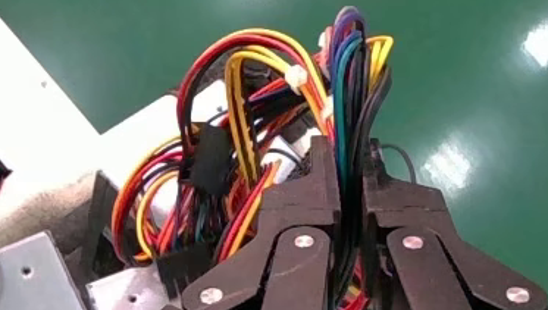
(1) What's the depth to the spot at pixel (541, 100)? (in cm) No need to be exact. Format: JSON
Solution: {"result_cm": 194}
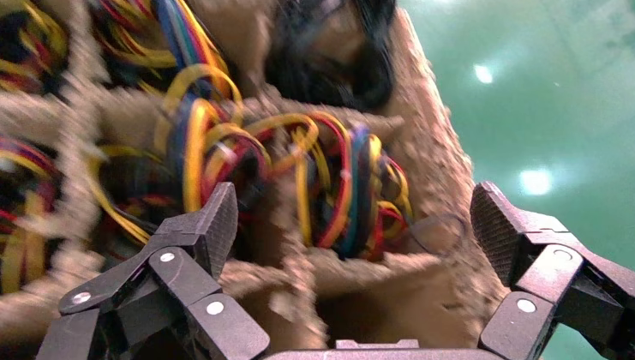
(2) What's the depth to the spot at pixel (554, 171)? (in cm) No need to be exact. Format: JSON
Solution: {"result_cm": 194}
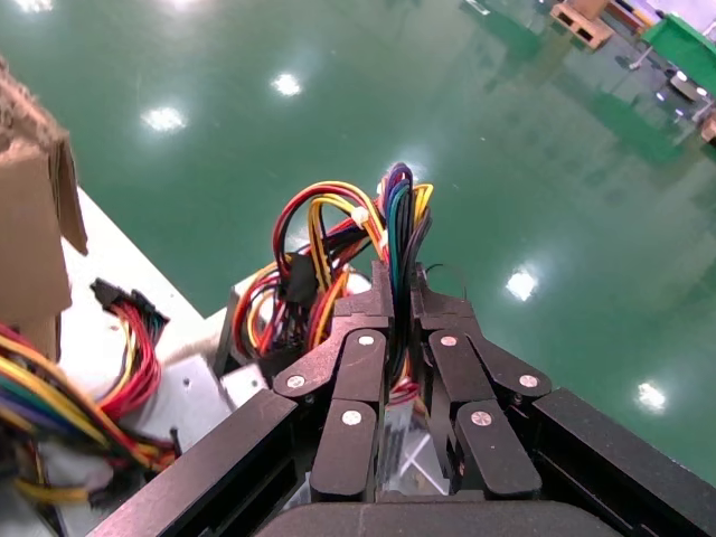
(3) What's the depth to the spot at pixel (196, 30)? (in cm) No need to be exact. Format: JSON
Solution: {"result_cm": 220}
